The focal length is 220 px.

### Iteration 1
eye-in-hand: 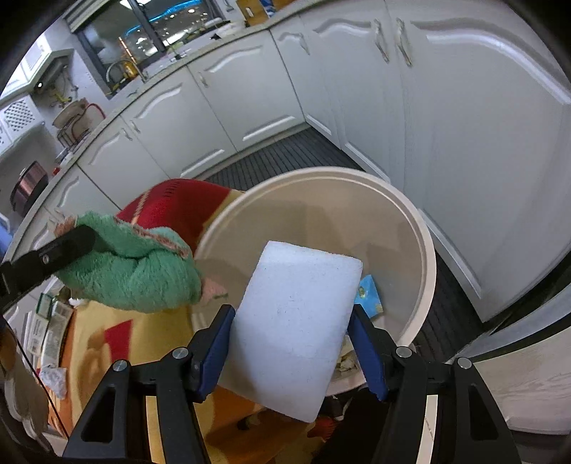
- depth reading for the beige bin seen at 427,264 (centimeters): 16.3
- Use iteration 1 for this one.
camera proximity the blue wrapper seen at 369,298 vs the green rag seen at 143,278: green rag

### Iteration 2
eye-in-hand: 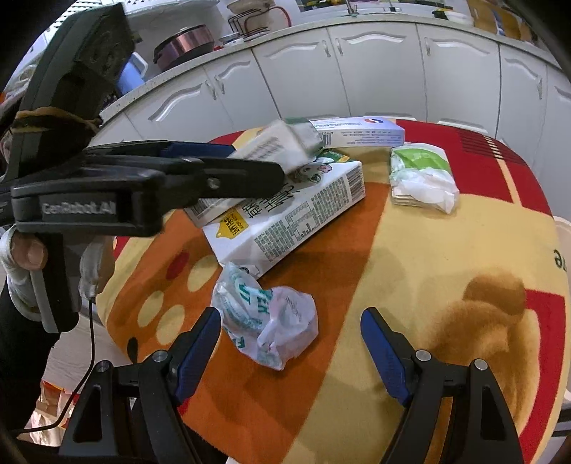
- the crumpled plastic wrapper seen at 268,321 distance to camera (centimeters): 10.5
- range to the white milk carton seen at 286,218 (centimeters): 13.3
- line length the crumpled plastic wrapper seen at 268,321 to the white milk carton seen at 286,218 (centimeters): 6.2
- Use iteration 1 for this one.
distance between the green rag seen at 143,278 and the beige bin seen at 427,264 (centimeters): 21.6
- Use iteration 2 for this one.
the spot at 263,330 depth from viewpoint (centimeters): 10.6
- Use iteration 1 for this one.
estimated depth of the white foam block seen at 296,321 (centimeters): 10.1
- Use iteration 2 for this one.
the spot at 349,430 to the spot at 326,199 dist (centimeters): 14.0
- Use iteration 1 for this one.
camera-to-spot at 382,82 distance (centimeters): 37.1
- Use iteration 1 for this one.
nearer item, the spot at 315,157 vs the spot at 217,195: spot at 217,195
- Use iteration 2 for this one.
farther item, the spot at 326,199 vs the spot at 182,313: spot at 182,313
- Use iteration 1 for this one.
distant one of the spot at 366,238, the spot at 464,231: spot at 464,231
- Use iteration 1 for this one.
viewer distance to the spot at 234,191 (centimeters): 40.4
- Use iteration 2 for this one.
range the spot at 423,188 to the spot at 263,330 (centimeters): 14.1
